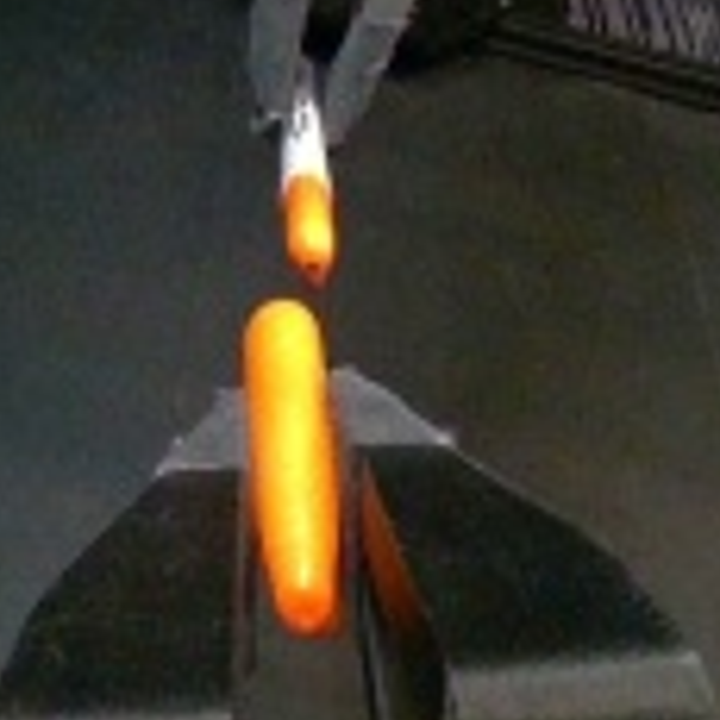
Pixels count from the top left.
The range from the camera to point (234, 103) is 58.6 centimeters.
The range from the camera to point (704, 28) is 79.5 centimeters.
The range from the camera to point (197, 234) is 51.1 centimeters.
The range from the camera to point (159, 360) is 45.5 centimeters.
